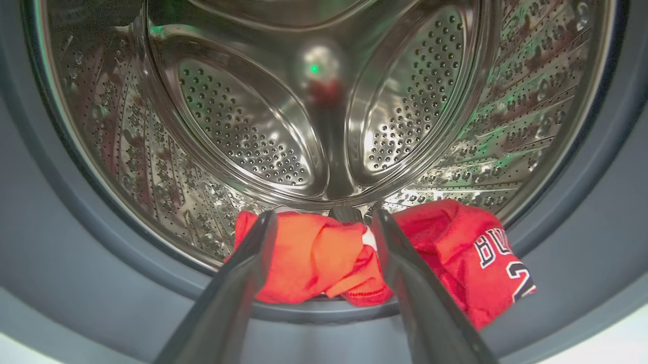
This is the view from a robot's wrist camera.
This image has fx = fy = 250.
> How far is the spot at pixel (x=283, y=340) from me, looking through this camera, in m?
0.181 m
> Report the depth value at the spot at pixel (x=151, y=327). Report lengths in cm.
16.2 cm
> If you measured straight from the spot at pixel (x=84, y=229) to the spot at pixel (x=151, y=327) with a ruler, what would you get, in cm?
8.6 cm
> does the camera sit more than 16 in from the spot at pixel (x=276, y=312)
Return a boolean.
false
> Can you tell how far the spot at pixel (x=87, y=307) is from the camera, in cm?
14.6 cm
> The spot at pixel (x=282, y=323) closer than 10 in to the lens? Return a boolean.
true
